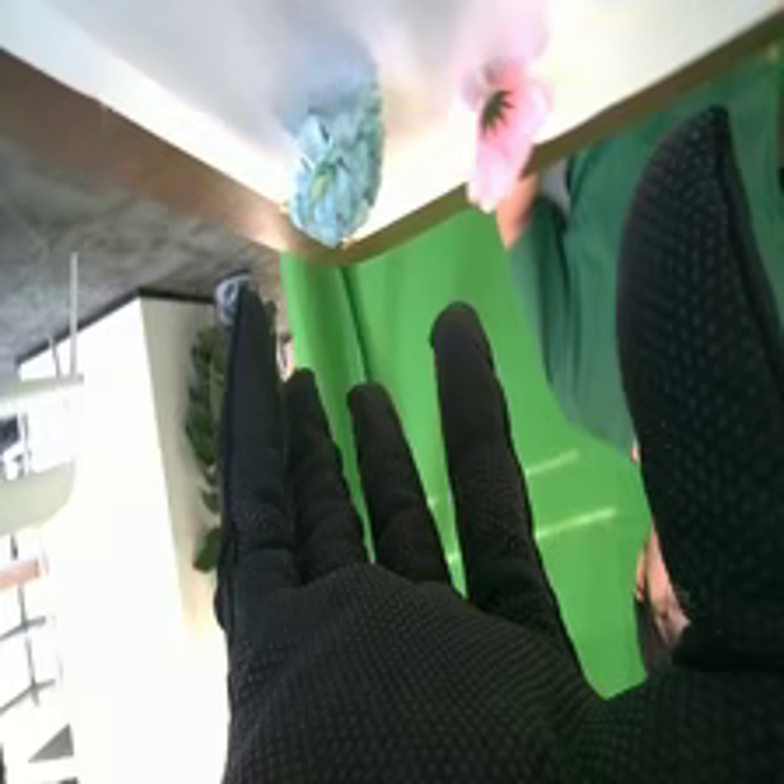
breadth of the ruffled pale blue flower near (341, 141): 3 cm.
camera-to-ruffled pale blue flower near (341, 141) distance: 15 cm.
